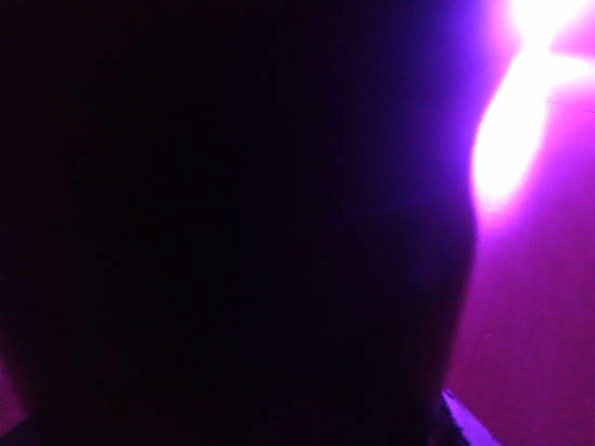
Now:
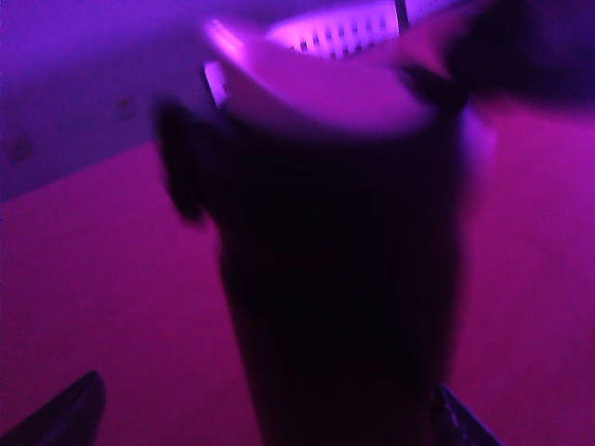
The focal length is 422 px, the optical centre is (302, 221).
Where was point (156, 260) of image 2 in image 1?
out of view
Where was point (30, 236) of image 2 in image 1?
out of view
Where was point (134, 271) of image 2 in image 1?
out of view
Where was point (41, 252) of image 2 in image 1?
out of view
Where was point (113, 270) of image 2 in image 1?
out of view
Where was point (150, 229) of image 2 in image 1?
out of view
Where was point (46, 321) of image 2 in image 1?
out of view
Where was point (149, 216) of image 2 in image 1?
out of view
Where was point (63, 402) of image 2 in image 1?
on the gripper
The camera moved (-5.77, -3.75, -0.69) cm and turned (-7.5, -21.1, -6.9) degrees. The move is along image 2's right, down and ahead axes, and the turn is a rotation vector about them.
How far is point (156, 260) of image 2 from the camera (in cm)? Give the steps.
Match in image 1: out of view, so can't triangulate
Depth ≈ 39.3 cm
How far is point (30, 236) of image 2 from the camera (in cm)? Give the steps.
Match in image 1: out of view, so can't triangulate
Depth ≈ 46.2 cm
